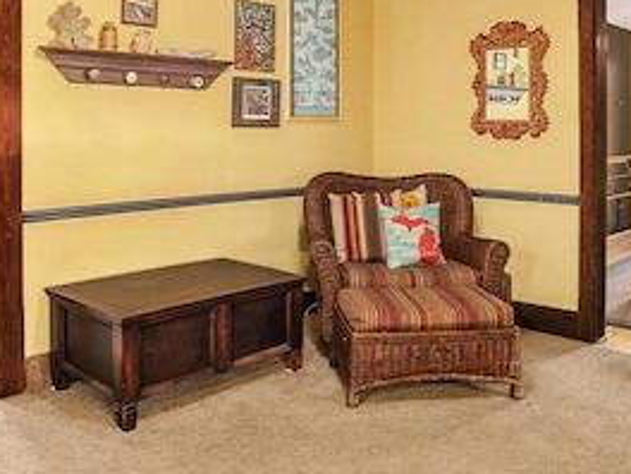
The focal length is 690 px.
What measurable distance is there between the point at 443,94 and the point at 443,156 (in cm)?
43

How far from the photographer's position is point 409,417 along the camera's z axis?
10.3 feet

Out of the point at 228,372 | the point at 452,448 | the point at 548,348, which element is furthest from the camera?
the point at 548,348

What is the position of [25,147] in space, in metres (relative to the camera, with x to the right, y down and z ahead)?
(-1.37, -0.43, 3.18)

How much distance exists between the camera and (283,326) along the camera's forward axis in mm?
3595

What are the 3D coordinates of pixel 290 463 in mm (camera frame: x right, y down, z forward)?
(-99, 832, 2739)

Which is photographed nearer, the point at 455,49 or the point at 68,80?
the point at 68,80

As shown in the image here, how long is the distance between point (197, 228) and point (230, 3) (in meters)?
1.35

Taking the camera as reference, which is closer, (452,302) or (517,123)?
(452,302)

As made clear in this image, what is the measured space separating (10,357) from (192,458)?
1.10 meters

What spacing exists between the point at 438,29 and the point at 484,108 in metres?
0.65

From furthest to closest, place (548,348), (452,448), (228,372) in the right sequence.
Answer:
1. (548,348)
2. (228,372)
3. (452,448)

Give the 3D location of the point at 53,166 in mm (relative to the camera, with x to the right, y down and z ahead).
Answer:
(-1280, -353, 3309)

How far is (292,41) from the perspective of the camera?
14.4 feet

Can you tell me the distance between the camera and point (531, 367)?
3772 mm

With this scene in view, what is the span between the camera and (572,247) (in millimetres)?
4200

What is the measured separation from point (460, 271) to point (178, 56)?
191 centimetres

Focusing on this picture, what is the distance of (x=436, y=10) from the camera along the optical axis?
4613mm

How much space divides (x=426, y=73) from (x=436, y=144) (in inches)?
20.0

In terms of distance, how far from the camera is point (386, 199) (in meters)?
4.20

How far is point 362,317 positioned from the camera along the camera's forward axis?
323 cm

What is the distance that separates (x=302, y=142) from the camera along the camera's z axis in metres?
4.56

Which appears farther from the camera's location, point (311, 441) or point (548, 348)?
point (548, 348)
